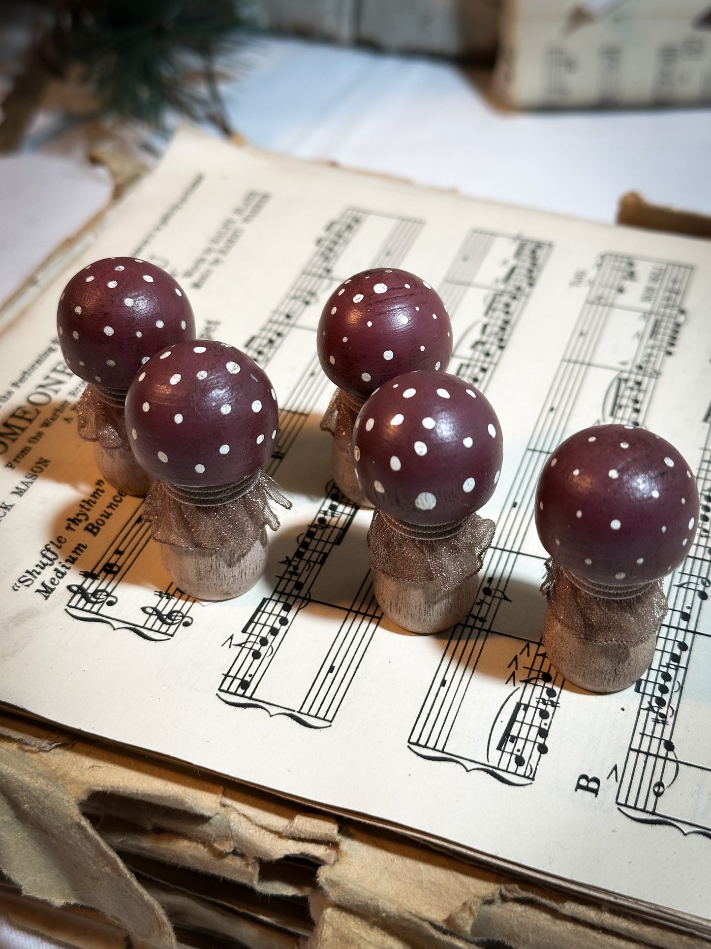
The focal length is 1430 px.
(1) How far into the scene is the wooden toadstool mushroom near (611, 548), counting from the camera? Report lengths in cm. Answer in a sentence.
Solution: Measured from the camera, the wooden toadstool mushroom near (611, 548) is 28.4 centimetres away.
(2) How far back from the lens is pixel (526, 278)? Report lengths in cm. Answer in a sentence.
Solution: Along the camera's viewing axis, pixel (526, 278) is 42.5 centimetres out.
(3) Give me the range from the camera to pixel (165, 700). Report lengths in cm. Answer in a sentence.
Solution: Pixel (165, 700) sits 32.0 centimetres from the camera.
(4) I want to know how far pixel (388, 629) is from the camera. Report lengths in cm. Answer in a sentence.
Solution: The estimated depth of pixel (388, 629) from the camera is 33.2 centimetres.
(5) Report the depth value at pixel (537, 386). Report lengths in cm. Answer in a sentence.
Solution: The depth of pixel (537, 386) is 38.8 centimetres.
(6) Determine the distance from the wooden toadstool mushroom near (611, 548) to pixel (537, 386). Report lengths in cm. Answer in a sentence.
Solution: The distance of the wooden toadstool mushroom near (611, 548) from pixel (537, 386) is about 11.1 centimetres.
